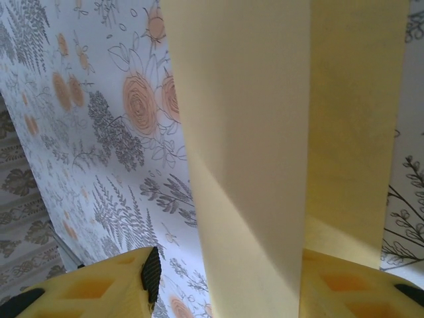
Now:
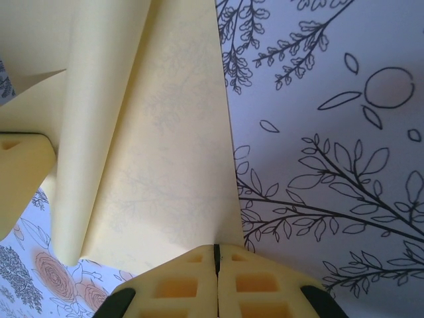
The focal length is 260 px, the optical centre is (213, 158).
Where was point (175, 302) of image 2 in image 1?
on the gripper
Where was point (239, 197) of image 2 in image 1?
out of view
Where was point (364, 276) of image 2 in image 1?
out of view
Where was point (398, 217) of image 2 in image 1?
out of view
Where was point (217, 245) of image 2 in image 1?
on the gripper
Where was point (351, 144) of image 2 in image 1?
out of view
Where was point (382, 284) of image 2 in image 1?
out of view
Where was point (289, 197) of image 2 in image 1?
out of view
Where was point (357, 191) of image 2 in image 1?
out of view
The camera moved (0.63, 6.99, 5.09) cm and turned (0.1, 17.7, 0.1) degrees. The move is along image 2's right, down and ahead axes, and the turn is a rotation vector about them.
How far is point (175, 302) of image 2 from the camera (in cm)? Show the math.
In image 1: it moves with the camera, so can't triangulate
Depth by eye ≈ 5.8 cm
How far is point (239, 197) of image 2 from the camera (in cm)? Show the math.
In image 1: out of view, so can't triangulate
Depth by eye ≈ 8.2 cm
